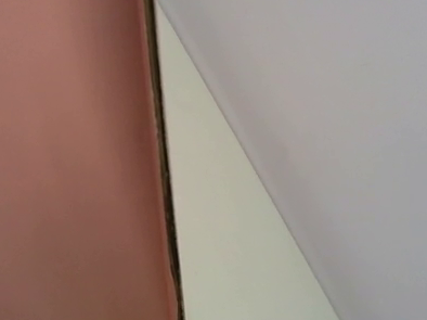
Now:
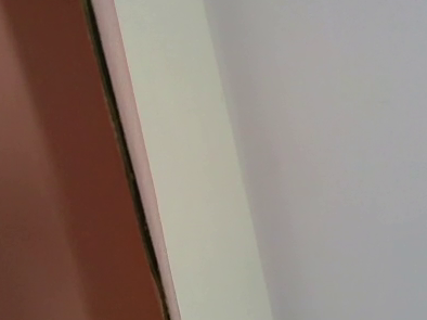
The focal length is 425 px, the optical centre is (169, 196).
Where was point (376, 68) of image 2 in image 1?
[337, 35]
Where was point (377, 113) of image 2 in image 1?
[353, 74]
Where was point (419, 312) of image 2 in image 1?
out of view
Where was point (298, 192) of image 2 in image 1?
[308, 168]
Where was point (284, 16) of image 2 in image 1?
[243, 18]
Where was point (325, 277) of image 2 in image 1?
[361, 243]
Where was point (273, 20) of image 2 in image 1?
[235, 23]
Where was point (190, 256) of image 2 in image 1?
[196, 240]
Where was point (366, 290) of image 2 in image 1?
[405, 245]
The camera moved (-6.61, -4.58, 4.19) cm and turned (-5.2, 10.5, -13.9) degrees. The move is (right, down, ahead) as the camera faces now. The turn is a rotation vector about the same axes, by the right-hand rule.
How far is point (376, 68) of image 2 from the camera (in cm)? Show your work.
Same point in image 1: (337, 35)
Lens distortion: small
Without the rotation = (337, 35) rotated by (5.2, -10.5, 13.9) degrees = (293, 36)
Disparity in x = 293 − 376 = -83 px
Pixels from centre = 293 − 169 = 124 px
Depth = (focal length × move right − pixels from centre × move ahead) ÷ disparity = (425 × (-6.61) − 124 × 4.19) ÷ (-83) = (-2809.25 − 519.56) ÷ (-83) = -3328.81 ÷ (-83) = 40.1 cm
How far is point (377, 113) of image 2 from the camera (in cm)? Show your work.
Same point in image 1: (353, 74)
Lens distortion: small
Without the rotation = (353, 74) rotated by (5.2, -10.5, 13.9) degrees = (297, 78)
Disparity in x = 297 − 377 = -80 px
Pixels from centre = 297 − 169 = 128 px
Depth = (focal length × move right − pixels from centre × move ahead) ÷ disparity = (425 × (-6.61) − 128 × 4.19) ÷ (-80) = (-2809.25 − 536.32) ÷ (-80) = -3345.57 ÷ (-80) = 41.8 cm
